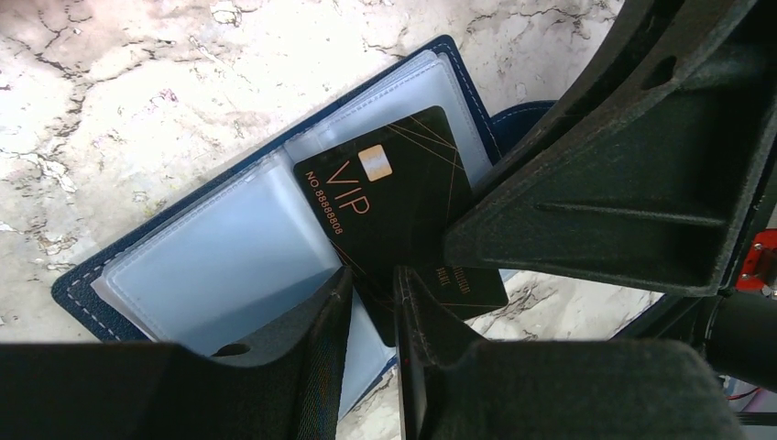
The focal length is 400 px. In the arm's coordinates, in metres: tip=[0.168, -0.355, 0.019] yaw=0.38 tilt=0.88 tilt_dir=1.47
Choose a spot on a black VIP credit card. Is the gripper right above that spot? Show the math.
Black VIP credit card: at (387, 190)
Going straight down, the gripper lands at: (372, 274)
Offset right in the image ≈ 0.001 m
Offset up in the image ≈ 0.032 m
Image right, in the arm's axes = (cos(yaw), sin(yaw)) = (cos(0.38), sin(0.38)) = (0.929, 0.371)
Image up, in the arm's axes = (-sin(yaw), cos(yaw)) = (-0.371, 0.929)
Move = offset right × image right + offset up × image up = 0.001 × (0.929, 0.371) + 0.032 × (-0.371, 0.929) = (-0.011, 0.030) m
New position = tip + move = (0.168, -0.355) + (-0.011, 0.030) = (0.157, -0.325) m
Distance to move = √((-0.011)² + 0.030²) = 0.032 m
Lined up (within 0.02 m)? 0.032 ≥ 0.02, so no
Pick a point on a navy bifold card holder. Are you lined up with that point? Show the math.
Navy bifold card holder: at (244, 214)
Going straight down, the gripper lands at: (372, 274)
Offset right in the image ≈ -0.044 m
Offset up in the image ≈ 0.024 m
Image right, in the arm's axes = (cos(yaw), sin(yaw)) = (cos(0.38), sin(0.38)) = (0.929, 0.371)
Image up, in the arm's axes = (-sin(yaw), cos(yaw)) = (-0.371, 0.929)
Move = offset right × image right + offset up × image up = -0.044 × (0.929, 0.371) + 0.024 × (-0.371, 0.929) = (-0.050, 0.006) m
New position = tip + move = (0.168, -0.355) + (-0.050, 0.006) = (0.118, -0.349) m
Distance to move = √((-0.050)² + 0.006²) = 0.050 m
Lined up (within 0.02 m)? 0.050 ≥ 0.02, so no
